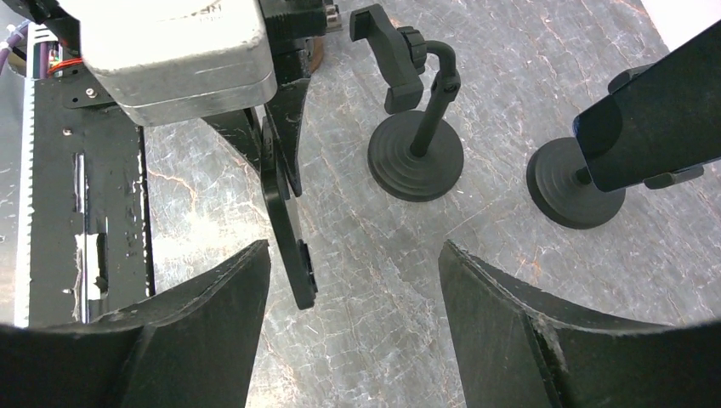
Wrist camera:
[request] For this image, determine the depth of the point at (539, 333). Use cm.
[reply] It's 6.8 centimeters away.
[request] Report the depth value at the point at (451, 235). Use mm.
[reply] Approximately 411 millimeters.
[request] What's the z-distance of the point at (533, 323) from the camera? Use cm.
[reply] 7.0 centimeters.
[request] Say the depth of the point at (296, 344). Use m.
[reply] The camera is 0.369 meters from the point at (296, 344).
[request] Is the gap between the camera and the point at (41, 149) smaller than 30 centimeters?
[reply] no
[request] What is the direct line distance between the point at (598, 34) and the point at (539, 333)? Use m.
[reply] ~0.593 meters
